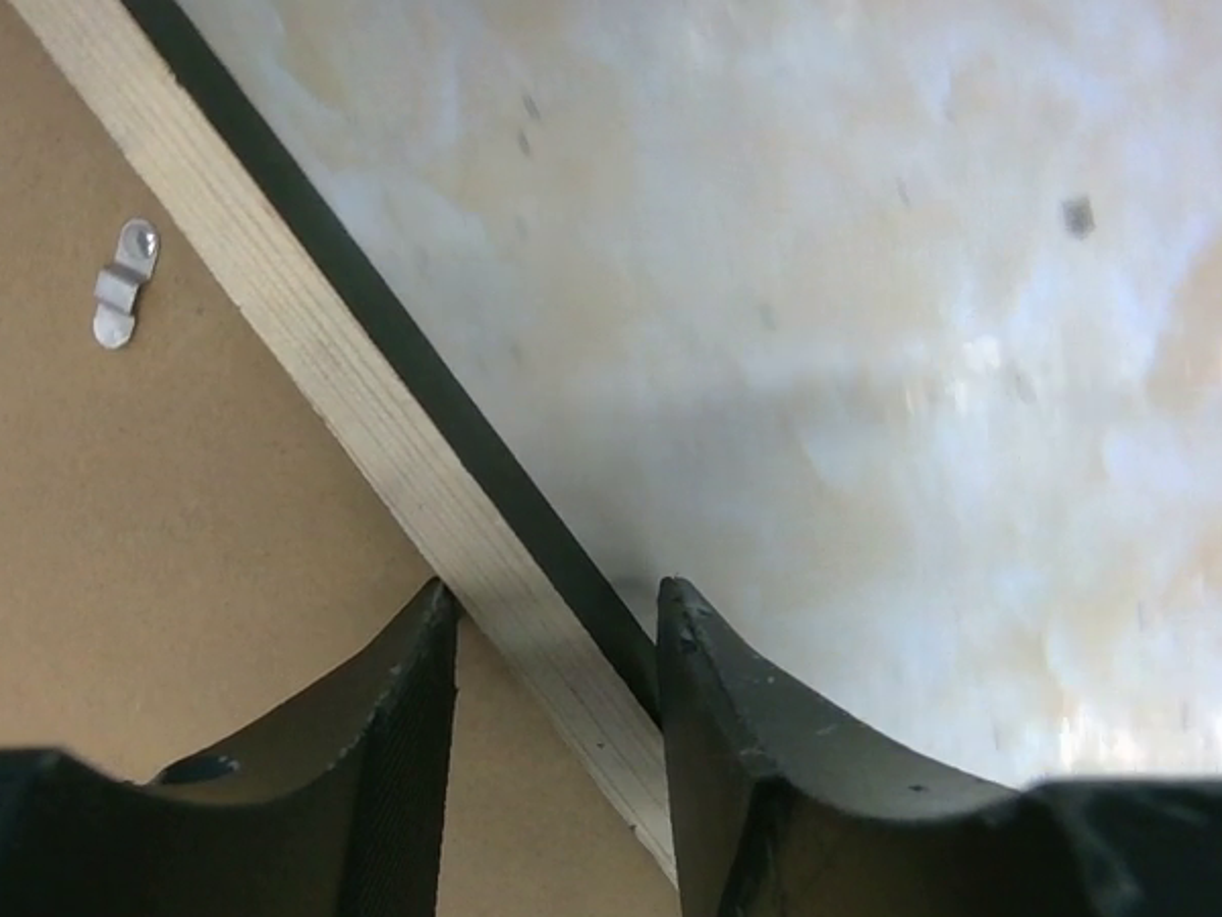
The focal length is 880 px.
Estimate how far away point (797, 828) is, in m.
0.06
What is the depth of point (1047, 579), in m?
0.14
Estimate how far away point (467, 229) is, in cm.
14.6
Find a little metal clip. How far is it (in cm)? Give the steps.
Position in the image: (119, 284)
Opposite edges: (102, 344), (144, 218)
Apparent size = √((144 - 102)² + (344 - 218)²) = 133 px
True size ≈ 2.5 cm
Distance = focal length × true size / apparent size = 880 × 2.5 / 133 = 16.5 cm
